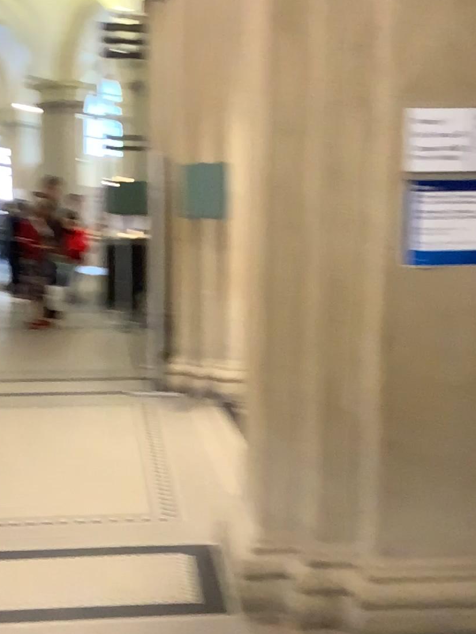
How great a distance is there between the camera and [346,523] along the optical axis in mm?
3314

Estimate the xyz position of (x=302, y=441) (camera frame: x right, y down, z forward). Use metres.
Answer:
(0.23, 0.45, 3.37)

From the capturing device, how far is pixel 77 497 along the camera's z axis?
15.1 feet

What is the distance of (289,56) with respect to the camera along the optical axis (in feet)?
10.7

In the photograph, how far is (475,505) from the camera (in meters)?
3.25

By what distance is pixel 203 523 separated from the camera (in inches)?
172

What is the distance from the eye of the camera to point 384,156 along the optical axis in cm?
308

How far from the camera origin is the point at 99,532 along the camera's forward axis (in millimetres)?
4258

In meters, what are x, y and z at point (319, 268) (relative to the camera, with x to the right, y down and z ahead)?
(0.29, -0.17, 3.27)

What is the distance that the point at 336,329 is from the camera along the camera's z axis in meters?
3.26

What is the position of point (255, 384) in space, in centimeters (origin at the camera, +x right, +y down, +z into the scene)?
(6, 26, 349)

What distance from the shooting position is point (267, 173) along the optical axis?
3.36 m
